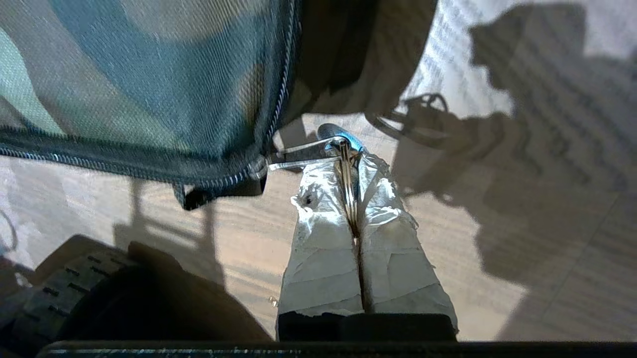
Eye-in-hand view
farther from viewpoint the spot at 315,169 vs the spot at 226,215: spot at 226,215
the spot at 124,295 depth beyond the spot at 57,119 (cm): 23.7
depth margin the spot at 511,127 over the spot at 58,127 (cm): 9.2
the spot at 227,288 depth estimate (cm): 39.3
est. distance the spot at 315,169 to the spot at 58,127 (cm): 11.3
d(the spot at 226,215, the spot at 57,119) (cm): 22.2
